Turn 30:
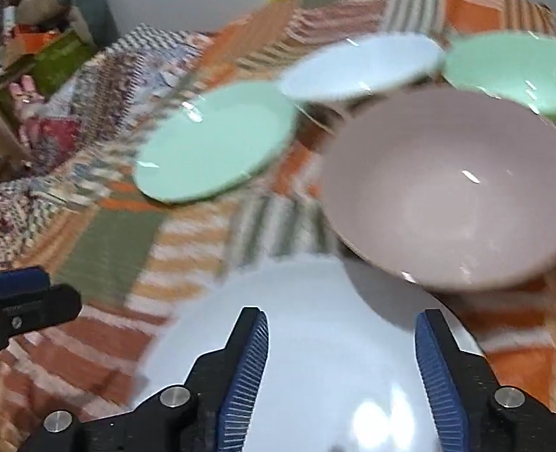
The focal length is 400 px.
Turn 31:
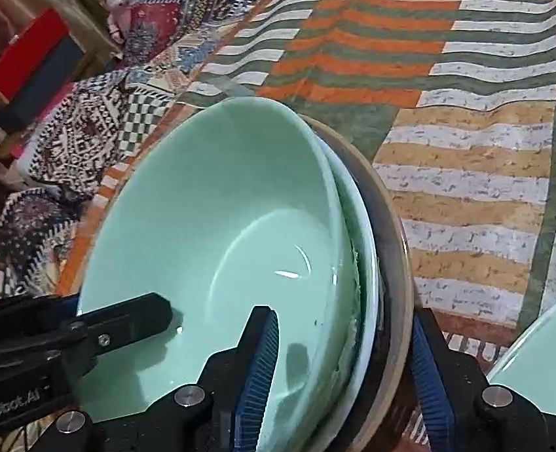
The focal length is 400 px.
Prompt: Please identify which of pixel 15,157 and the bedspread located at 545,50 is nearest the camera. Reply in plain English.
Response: The bedspread located at 545,50.

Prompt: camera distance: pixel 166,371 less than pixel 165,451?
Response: No.

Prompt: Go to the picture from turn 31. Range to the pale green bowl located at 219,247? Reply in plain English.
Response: The pale green bowl located at 219,247 sits about 18.4cm away.

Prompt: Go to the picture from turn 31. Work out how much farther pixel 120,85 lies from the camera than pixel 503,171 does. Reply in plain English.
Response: Estimated 48.0cm.

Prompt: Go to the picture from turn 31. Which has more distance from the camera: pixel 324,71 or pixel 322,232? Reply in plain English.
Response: It's pixel 324,71.

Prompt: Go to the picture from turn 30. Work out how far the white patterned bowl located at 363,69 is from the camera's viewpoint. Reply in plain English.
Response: It's 36.9cm away.

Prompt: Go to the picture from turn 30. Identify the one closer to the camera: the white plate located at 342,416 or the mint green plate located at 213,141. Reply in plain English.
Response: The white plate sits closer.

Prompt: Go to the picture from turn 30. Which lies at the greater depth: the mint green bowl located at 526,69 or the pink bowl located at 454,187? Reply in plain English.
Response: The mint green bowl is further away.

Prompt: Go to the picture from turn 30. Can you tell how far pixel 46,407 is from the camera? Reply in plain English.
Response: Maybe 25.4cm.

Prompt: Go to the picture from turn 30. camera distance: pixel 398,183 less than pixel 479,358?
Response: No.

